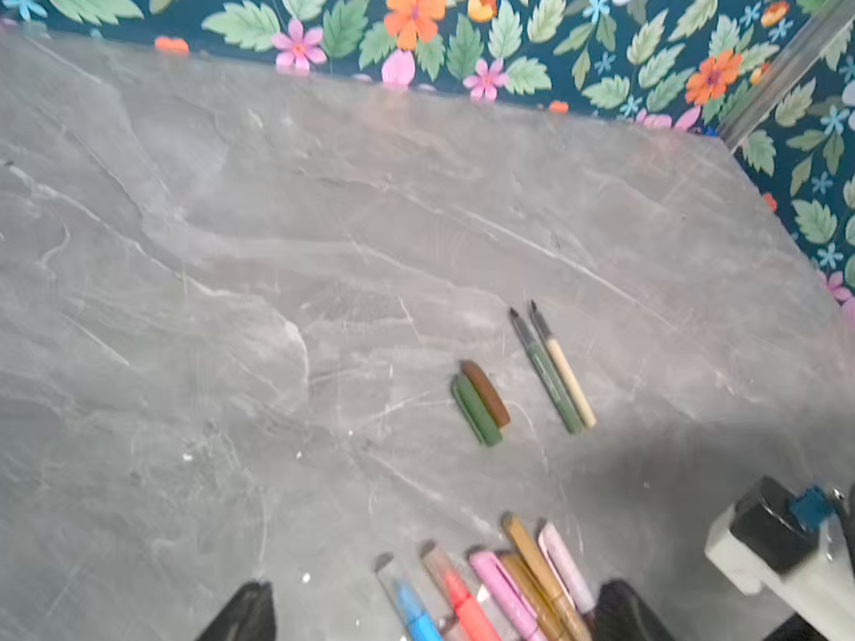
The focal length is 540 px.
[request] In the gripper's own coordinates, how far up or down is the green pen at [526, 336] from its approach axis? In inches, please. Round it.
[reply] Down by 6 in
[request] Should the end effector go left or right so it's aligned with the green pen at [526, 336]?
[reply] Right
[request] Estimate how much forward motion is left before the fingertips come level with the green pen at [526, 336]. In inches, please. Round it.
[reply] 15 in
